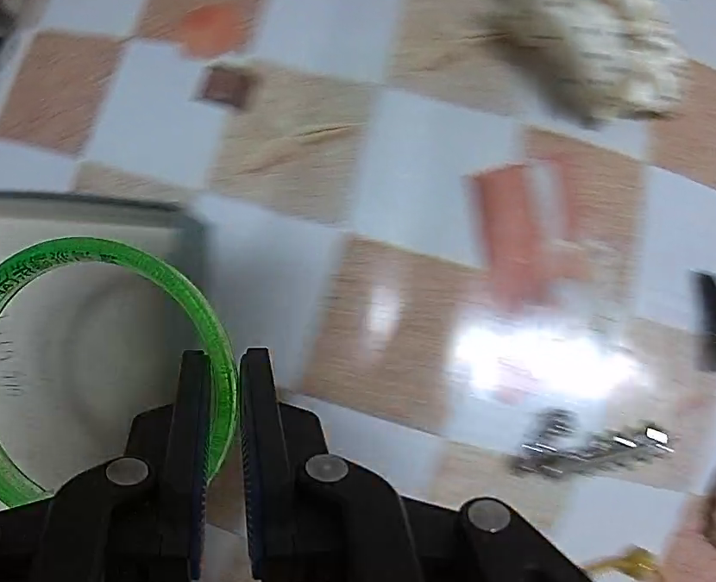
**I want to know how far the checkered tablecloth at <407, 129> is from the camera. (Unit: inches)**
8.6 inches

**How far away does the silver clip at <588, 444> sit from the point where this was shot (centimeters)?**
20.4 centimeters

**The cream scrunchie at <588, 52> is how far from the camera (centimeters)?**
17.7 centimeters

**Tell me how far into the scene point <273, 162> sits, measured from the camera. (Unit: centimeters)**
21.8 centimeters

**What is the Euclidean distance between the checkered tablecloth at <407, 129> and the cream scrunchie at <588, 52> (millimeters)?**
85 millimeters

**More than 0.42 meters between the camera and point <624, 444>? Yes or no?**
No

